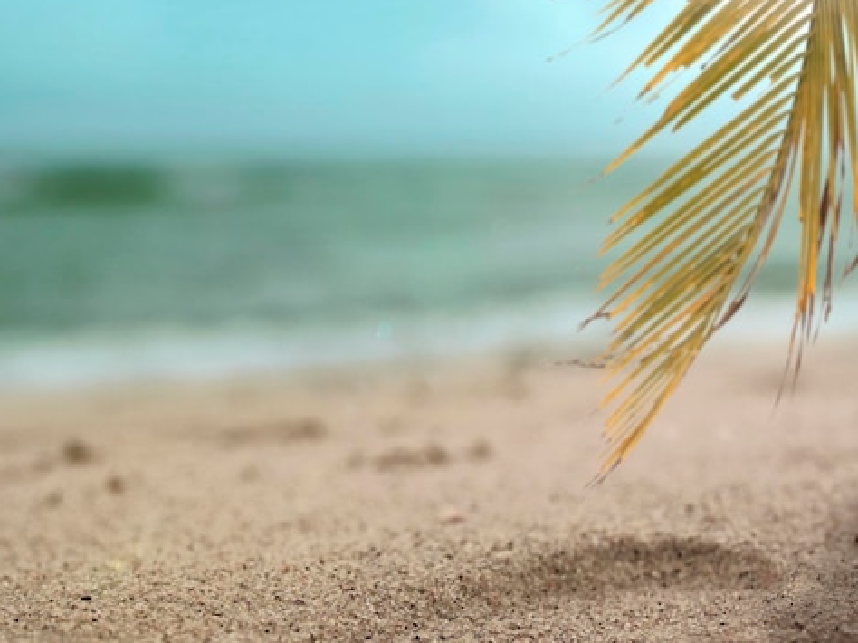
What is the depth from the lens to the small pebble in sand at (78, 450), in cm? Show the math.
Edges: (61, 452), (94, 452)
Physical span parallel to the image plane ≈ 11.2 cm
Span in the image = 94 - 61 = 33 px
Focal length ≈ 990 px
Distance from the camera = focal length · physical span / span in the image = 990 · 11.2 / 33 = 336.0 cm
